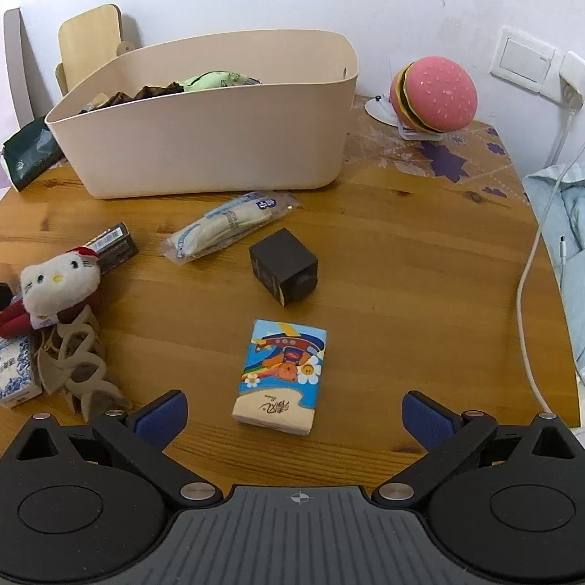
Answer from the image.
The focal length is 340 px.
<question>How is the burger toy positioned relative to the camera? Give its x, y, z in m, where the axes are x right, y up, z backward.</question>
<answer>(0.134, 0.211, -0.265)</answer>
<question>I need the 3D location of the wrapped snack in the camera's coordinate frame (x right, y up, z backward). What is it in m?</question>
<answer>(-0.053, 0.071, -0.252)</answer>
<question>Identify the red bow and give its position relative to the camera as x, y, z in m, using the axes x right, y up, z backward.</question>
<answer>(-0.157, 0.047, -0.214)</answer>
